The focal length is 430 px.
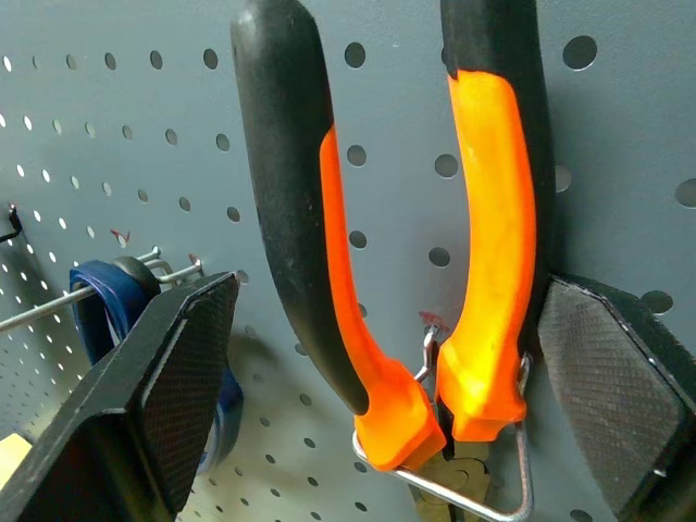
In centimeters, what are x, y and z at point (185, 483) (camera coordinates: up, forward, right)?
(-3.9, 7.2, -2.6)

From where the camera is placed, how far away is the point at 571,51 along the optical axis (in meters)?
0.085

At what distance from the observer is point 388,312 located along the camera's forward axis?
0.132 metres

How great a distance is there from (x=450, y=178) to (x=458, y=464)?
0.266ft

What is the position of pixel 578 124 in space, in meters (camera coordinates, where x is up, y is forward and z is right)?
(0.028, 0.089, 0.050)

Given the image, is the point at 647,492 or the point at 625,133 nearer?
the point at 647,492

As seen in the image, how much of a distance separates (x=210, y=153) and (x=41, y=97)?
93mm

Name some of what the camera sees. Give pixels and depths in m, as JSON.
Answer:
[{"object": "hooked pliers", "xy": [492, 261], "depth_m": 0.087}]

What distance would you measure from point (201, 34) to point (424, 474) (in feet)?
0.458

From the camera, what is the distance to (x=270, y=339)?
16.6 centimetres

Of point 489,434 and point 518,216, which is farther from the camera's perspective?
point 489,434

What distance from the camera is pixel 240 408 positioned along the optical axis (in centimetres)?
18.4

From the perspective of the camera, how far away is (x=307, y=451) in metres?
0.186

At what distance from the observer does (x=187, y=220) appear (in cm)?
16.1

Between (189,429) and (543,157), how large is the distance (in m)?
0.079

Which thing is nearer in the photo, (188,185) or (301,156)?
(301,156)

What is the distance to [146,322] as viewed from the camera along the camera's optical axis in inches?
2.87

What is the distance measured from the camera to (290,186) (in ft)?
0.221
